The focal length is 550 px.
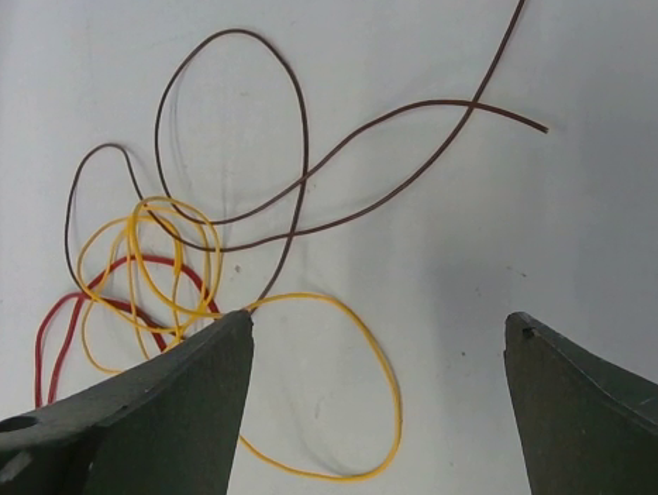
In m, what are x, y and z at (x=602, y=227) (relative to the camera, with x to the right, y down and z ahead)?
(0.092, -0.007, 0.177)

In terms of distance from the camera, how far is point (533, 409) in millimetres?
117

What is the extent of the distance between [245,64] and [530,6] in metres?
0.143

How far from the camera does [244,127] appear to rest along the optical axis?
280mm

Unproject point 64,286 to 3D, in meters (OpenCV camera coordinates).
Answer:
(-0.175, 0.027, 0.382)

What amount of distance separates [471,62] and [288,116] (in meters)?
0.093

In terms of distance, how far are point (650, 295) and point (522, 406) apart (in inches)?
2.88

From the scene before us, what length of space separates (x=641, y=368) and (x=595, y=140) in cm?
7.7

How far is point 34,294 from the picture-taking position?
0.407m

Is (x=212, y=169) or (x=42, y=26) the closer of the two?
(x=212, y=169)

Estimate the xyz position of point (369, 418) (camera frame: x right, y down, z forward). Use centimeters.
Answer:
(1.8, 7.3, 23.3)

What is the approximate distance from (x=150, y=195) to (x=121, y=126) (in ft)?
0.170

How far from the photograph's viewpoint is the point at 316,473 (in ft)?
0.819

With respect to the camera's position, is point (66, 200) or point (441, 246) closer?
point (441, 246)

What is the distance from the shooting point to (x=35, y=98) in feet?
1.335

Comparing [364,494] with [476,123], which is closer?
[476,123]

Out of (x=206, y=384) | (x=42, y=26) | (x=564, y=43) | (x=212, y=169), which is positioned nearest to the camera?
(x=206, y=384)

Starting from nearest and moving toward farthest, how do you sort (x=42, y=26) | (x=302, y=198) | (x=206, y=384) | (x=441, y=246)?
(x=206, y=384) < (x=441, y=246) < (x=302, y=198) < (x=42, y=26)

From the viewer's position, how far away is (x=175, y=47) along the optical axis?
31.4cm

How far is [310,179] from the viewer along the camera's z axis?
0.834 feet

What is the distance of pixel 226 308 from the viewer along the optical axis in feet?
0.940

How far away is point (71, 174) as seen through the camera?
14.88 inches

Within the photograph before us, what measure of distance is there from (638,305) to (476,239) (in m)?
0.061
